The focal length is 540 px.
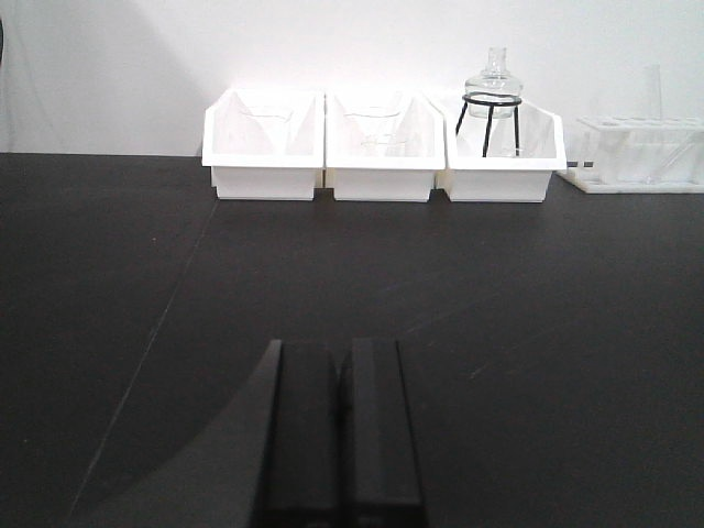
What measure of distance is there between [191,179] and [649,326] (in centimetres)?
59.5

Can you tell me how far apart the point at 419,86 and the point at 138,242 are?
0.508 meters

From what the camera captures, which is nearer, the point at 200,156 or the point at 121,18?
the point at 121,18

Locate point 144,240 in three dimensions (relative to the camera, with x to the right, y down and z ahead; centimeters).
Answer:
(-20.9, 0.1, 59.2)

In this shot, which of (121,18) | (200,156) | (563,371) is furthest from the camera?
(200,156)

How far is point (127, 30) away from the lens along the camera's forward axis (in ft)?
2.673

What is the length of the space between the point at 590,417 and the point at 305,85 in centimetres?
65.5

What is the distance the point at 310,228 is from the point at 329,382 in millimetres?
539

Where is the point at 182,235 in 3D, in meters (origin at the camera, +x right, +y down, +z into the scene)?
(-0.173, -0.004, 0.604)

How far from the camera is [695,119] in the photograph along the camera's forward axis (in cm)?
90.6

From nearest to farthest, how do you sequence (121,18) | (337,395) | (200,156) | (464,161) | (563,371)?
(337,395) → (563,371) → (464,161) → (121,18) → (200,156)

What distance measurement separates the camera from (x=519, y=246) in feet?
1.982

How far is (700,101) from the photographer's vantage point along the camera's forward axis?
0.898 metres

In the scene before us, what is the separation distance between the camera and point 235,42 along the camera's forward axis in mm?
828

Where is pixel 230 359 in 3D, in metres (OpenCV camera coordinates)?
(-0.080, 0.089, 0.404)

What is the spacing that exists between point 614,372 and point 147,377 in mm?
337

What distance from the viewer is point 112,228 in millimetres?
618

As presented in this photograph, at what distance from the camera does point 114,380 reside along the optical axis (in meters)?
0.380

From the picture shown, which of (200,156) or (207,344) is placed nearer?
(207,344)

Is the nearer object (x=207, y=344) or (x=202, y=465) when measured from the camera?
(x=202, y=465)

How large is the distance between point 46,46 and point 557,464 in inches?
33.85

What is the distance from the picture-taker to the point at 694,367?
411mm

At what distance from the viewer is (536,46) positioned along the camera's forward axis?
2.774 feet
